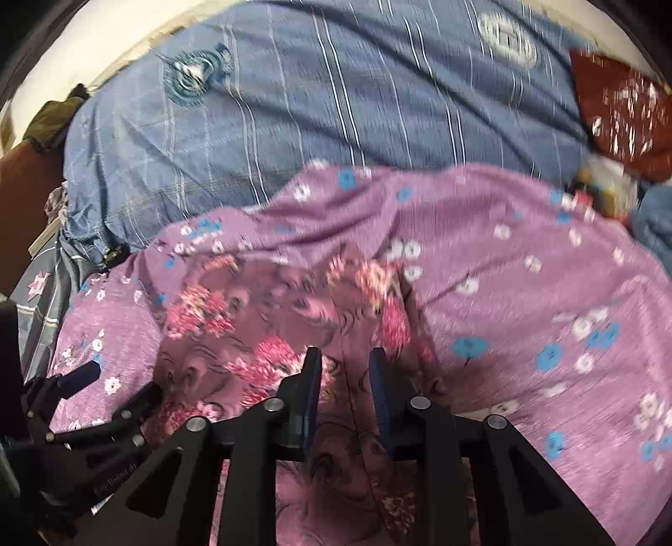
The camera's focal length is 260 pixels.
> Estimate the distance from the camera to the small garment at (269, 318). No need to be exact. Spell it out.
one hundred sixty-five millimetres
> which of the lilac flowered sheet at (524, 269) and the surface at (332, 501) does the camera see from farther away
the lilac flowered sheet at (524, 269)
> What depth would a depth sensor at the camera report for the surface at (216, 354)? No need to be exact. Spell it out.
one hundred forty-six millimetres
